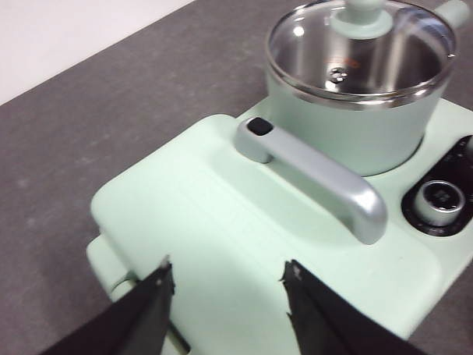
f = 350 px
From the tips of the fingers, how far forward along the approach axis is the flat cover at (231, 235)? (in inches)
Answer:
5.4
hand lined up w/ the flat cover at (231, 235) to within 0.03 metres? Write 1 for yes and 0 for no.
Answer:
0
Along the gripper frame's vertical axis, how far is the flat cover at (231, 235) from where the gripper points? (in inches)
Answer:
2.3 down
